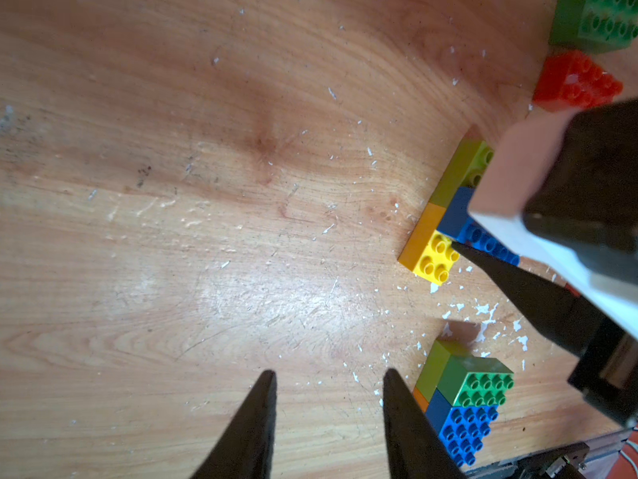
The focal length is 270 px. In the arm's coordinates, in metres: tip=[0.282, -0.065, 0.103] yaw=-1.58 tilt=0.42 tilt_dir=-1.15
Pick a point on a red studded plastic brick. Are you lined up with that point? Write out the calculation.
Red studded plastic brick: pixel (574, 82)
Spot straight below the gripper: (277, 277)
Gap right in the image ≈ 0.214 m
Gap up in the image ≈ 0.117 m
Image right, in the arm's axes = (cos(yaw), sin(yaw)) = (cos(-1.58), sin(-1.58)) = (-0.009, -1.000)
Image up, in the arm's axes = (-sin(yaw), cos(yaw)) = (1.000, -0.009)
Move = gap right × image right + gap up × image up = 0.214 × (-0.009, -1.000) + 0.117 × (1.000, -0.009) = (0.115, -0.215) m
Target = tip + move = (0.282, -0.065) + (0.115, -0.215) = (0.397, -0.280) m
Length of the move = √(0.115² + (-0.215)²) = 0.244 m
Lined up (within 0.02 m)? 0.244 ≥ 0.02, so no
